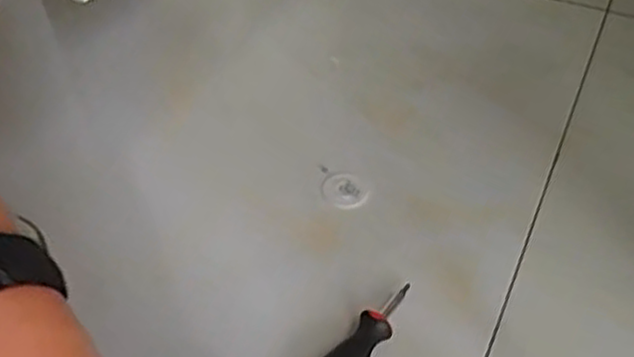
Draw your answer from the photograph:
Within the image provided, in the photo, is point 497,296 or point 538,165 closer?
point 497,296

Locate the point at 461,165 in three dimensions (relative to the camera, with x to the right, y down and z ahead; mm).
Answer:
(159, -14, 777)

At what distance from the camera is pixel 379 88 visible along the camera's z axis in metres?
0.905

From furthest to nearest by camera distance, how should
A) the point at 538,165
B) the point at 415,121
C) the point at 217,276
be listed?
1. the point at 415,121
2. the point at 538,165
3. the point at 217,276

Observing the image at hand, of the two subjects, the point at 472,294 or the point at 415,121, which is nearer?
the point at 472,294

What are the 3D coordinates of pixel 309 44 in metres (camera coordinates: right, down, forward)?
(-0.008, -0.180, 0.979)

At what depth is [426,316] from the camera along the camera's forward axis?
0.612 metres

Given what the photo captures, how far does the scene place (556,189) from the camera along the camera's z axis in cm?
72.0

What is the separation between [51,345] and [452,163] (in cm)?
57.5

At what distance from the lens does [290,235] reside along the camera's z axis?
0.698 m

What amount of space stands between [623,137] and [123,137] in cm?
54.8

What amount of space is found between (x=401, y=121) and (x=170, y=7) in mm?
388

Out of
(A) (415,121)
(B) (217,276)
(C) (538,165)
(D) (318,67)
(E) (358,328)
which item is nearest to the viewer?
(E) (358,328)

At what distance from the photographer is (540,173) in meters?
0.744

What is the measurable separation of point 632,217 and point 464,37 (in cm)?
38.3

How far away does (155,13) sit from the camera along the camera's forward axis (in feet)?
3.316

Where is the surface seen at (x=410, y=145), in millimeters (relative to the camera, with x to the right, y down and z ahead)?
(107, -37, 812)

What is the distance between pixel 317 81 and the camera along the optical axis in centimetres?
92.1

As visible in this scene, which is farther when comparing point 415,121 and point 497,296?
point 415,121

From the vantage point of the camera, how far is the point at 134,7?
1.015 metres

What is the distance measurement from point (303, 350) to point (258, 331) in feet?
0.152

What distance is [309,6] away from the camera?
1.048m

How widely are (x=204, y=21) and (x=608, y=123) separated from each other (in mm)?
558
